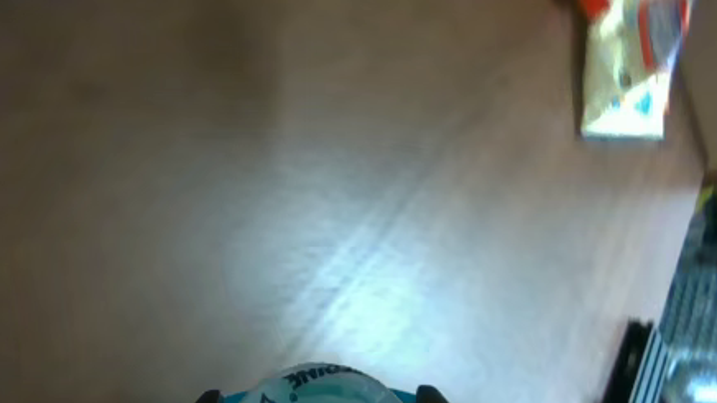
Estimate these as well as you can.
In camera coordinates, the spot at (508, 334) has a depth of 41cm.
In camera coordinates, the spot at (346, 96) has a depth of 31cm.
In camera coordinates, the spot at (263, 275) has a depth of 27cm.
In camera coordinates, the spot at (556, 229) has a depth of 47cm.
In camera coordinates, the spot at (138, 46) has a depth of 23cm.
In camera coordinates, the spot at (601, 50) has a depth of 52cm.
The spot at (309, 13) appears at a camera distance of 30cm.
